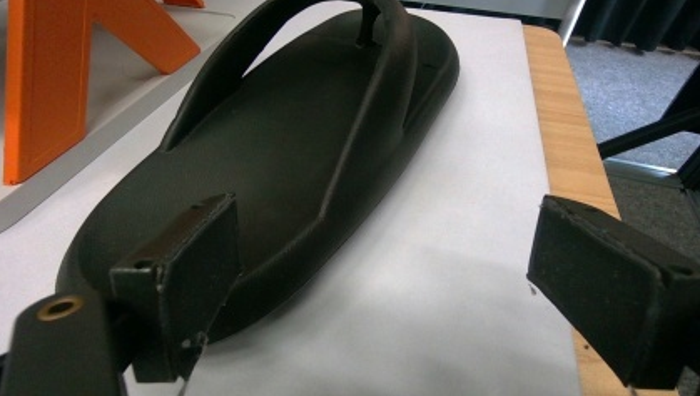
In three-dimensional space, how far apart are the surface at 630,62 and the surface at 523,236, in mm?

Looks like 1967 millimetres.

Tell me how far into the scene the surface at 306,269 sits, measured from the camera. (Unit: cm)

Depth: 13 centimetres.

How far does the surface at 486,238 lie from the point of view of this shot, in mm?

I'd say 161 millimetres.

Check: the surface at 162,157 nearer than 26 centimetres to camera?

yes

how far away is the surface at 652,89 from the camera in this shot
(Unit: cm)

The surface at 652,89 sits about 145 centimetres away.

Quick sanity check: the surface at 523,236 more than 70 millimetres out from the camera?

yes

